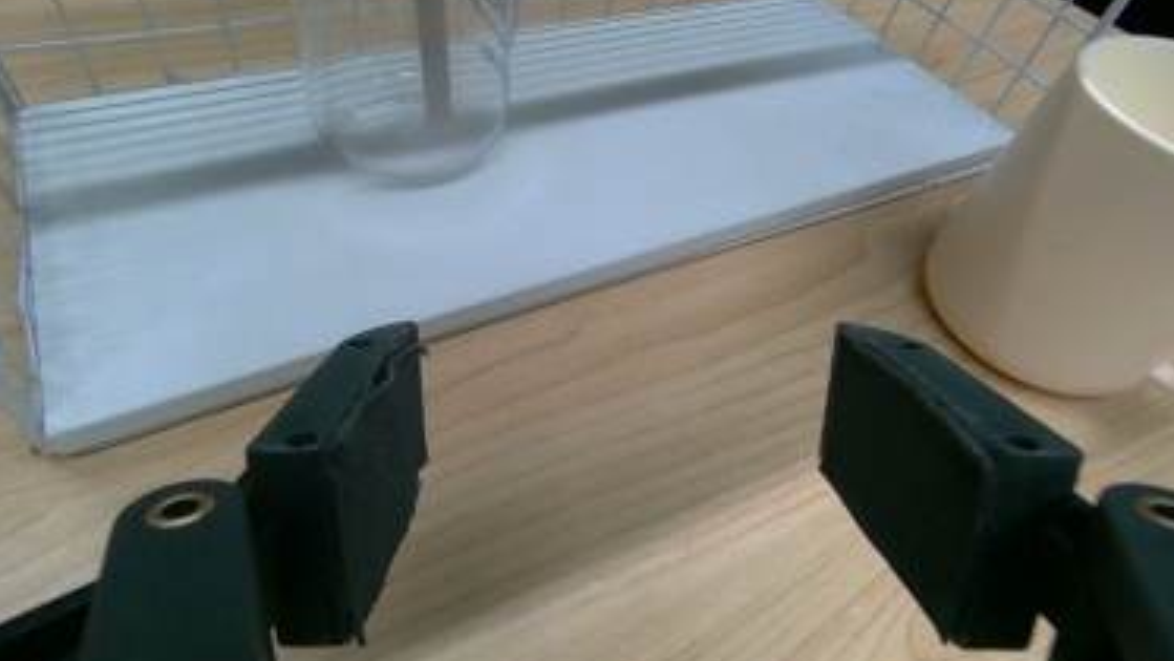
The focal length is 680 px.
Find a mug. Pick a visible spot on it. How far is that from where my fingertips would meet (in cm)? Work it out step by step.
Where the fingertips would meet: pixel (619, 370), depth ≈ 11.2 cm
Mug: pixel (1103, 218), depth ≈ 19.3 cm
Forward = object depth − fingertip depth = 19.3 − 11.2 = 8.1 cm
Right of the fingertips ≈ 14.6 cm
Down from the fingertips ≈ -3.8 cm
Distance = √(forward² + right² + down²) = √(8.1² + 14.6² + (-3.8)²) = 17.1 cm
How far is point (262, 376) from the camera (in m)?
0.19
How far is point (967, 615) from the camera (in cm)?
7.2
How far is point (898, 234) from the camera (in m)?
0.29
